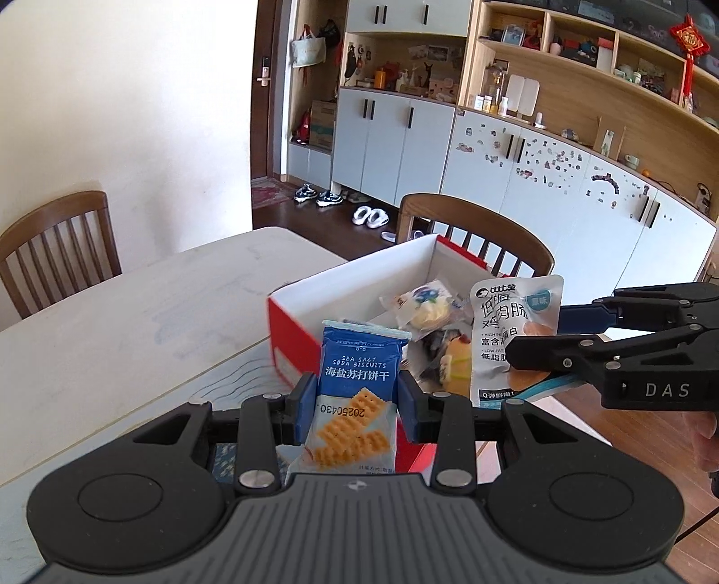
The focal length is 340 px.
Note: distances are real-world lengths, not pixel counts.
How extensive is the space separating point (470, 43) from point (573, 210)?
1.133 m

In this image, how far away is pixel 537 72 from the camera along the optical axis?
1.496 m

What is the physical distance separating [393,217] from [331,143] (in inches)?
32.21

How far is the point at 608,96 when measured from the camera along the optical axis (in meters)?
1.245

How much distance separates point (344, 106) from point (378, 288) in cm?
233.6

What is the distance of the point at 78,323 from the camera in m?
0.390

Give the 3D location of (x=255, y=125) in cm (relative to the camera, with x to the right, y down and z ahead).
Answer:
(-95.4, -162.6, 276.1)

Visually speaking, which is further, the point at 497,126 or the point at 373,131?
the point at 373,131

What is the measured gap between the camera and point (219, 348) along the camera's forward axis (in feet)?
1.326

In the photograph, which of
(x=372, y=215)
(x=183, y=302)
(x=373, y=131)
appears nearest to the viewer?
(x=183, y=302)

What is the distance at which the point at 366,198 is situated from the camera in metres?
2.638

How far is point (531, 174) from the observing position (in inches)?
61.97

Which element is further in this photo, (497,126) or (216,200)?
(497,126)

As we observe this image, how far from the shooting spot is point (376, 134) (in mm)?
2191

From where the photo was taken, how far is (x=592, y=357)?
118 mm

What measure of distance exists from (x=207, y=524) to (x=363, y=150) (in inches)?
100.83

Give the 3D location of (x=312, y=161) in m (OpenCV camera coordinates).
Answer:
(-0.392, -1.205, 2.785)

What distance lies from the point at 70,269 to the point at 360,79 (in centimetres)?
240.6

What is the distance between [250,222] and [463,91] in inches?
57.04

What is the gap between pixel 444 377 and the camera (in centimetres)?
34.1

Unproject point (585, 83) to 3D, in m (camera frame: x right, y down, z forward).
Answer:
(1.344, -1.258, 1.307)

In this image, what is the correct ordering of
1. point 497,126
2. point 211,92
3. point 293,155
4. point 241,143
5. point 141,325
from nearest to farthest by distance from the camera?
point 141,325 → point 211,92 → point 241,143 → point 497,126 → point 293,155

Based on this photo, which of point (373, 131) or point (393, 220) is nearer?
point (373, 131)
